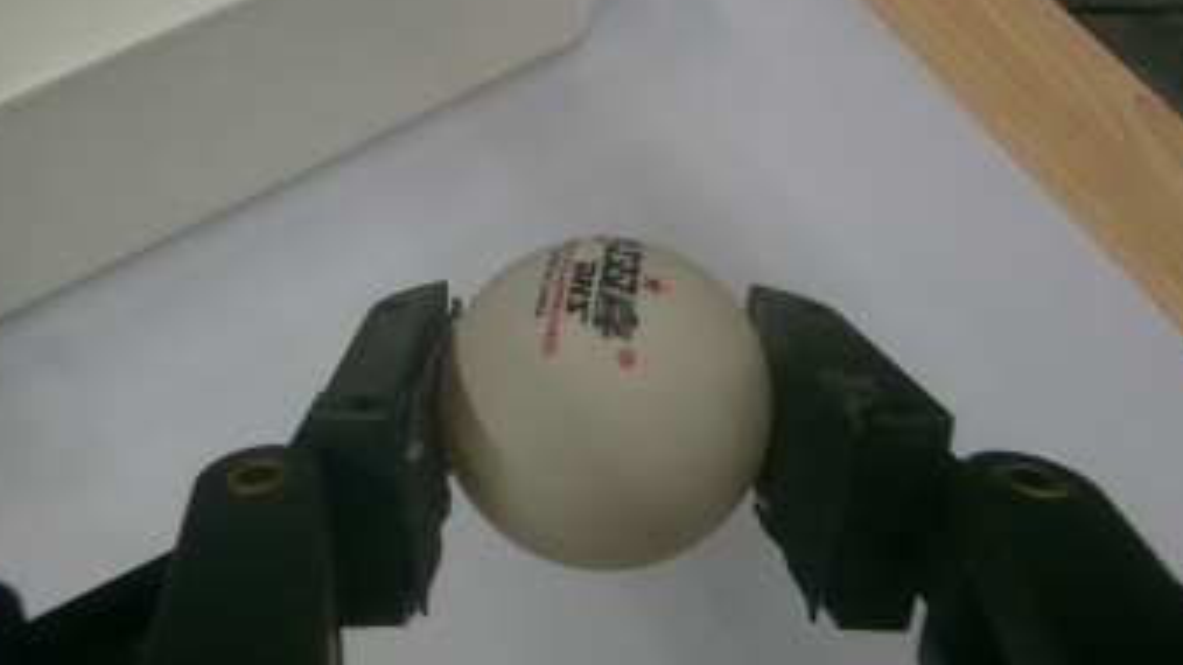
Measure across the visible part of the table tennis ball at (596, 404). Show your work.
Actual size ~ 3.8 cm
Edge pixels: (442, 404), (768, 404)
Apparent size = 768 - 442 = 326 px
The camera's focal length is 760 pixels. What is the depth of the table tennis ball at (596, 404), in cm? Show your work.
Distance from the camera = focal length * actual size / apparent size = 760 * 3.8 / 326 = 8.9 cm
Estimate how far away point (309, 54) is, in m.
0.218
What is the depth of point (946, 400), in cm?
26.0
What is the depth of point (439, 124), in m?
0.288
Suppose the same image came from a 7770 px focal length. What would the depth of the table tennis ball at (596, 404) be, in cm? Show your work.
Distance from the camera = focal length * actual size / apparent size = 7770 * 3.8 / 326 = 90.6 cm
